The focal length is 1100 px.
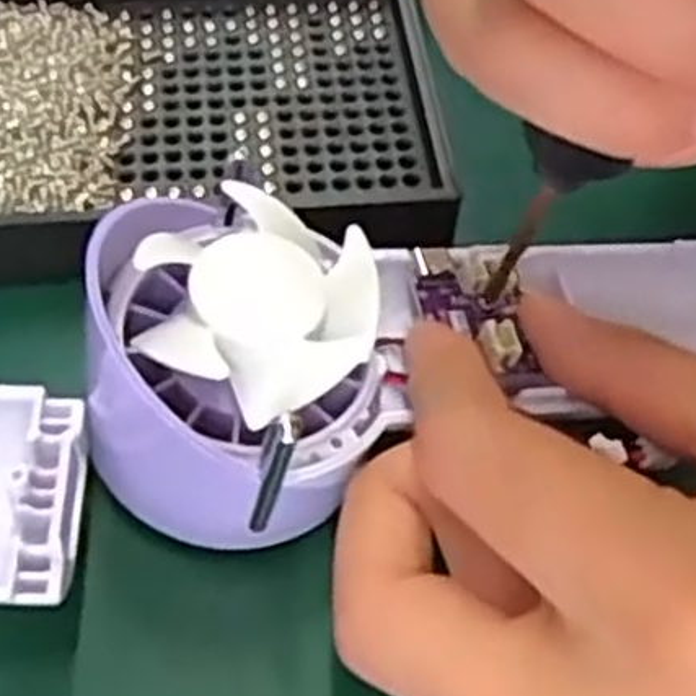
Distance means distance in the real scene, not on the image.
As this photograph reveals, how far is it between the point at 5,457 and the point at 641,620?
122mm

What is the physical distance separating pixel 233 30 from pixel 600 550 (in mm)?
188

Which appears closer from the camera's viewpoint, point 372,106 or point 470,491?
point 470,491

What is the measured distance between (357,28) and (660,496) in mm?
175

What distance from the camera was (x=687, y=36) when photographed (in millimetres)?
152

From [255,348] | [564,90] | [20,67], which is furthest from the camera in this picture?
[20,67]

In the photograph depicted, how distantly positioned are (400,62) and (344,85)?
0.018m

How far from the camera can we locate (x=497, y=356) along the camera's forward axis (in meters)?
0.232

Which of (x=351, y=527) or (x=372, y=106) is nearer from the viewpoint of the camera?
(x=351, y=527)

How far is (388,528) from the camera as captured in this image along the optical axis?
0.661 ft

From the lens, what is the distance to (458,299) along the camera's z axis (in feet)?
0.796

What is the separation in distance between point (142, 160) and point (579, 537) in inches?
5.99

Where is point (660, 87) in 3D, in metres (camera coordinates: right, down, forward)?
(0.046, -0.038, 0.160)

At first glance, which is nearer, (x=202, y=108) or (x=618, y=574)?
(x=618, y=574)

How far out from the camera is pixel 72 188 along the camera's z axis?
0.263m

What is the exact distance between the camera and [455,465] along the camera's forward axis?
0.187 metres

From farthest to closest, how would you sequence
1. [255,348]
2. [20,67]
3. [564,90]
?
[20,67] → [255,348] → [564,90]

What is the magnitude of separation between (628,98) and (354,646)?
99 mm

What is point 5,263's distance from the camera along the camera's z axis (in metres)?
0.259

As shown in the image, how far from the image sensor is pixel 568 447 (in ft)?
0.597

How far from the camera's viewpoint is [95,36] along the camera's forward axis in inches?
11.45

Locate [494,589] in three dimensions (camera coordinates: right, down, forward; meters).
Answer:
(0.024, 0.038, 0.189)

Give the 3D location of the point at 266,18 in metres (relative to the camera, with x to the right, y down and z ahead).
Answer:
(-0.023, -0.093, 0.301)
